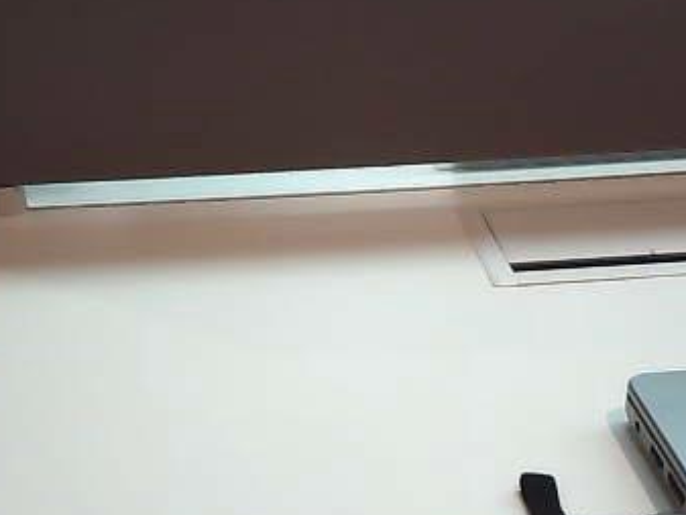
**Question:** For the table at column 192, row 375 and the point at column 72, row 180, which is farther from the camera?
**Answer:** I'd go with the point at column 72, row 180.

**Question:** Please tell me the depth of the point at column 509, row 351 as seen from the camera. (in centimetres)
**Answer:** Roughly 44.8 cm.

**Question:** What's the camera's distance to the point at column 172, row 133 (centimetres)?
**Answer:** About 60.8 cm from the camera.

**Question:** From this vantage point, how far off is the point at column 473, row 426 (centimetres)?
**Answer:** It's about 39.2 cm away.

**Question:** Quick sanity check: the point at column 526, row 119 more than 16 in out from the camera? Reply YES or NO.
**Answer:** YES

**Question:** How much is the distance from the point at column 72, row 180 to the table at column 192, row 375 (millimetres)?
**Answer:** Around 237 mm, point to point.

